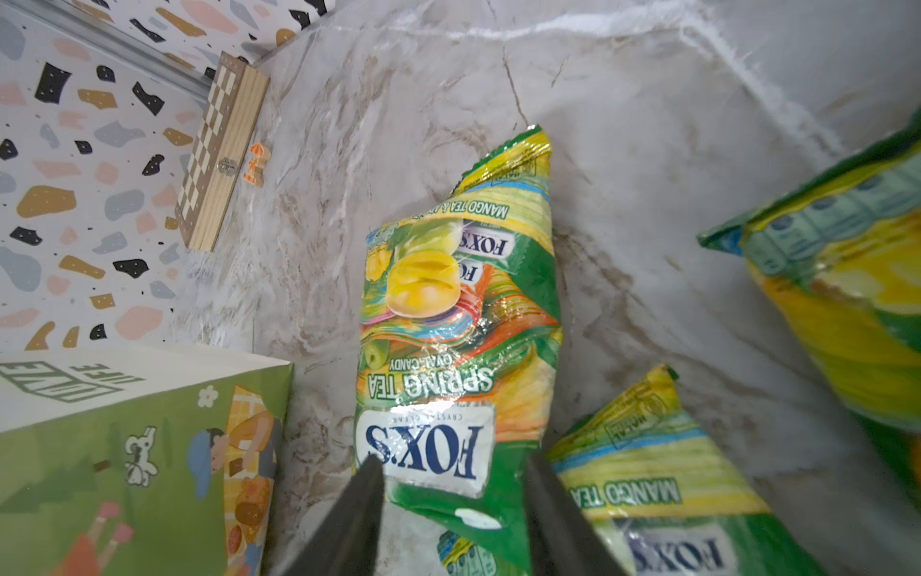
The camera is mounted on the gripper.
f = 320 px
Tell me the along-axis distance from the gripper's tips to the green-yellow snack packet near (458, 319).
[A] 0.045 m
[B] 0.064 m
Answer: [B]
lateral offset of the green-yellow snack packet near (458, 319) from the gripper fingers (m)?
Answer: Right 0.004 m.
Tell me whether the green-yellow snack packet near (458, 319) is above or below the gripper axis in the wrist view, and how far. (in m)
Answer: Up 0.008 m.
